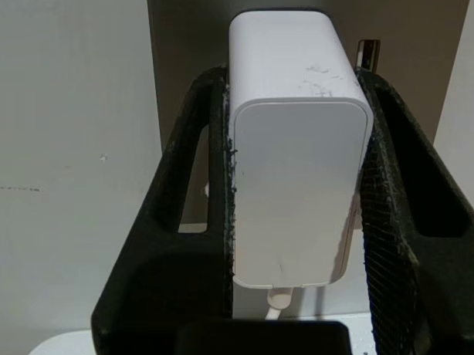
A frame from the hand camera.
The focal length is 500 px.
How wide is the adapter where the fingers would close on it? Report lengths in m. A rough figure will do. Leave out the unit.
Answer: 0.03
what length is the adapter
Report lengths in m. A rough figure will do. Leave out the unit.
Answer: 0.07
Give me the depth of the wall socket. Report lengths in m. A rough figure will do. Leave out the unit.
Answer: 0.14
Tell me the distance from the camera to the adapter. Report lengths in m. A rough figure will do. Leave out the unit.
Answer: 0.10
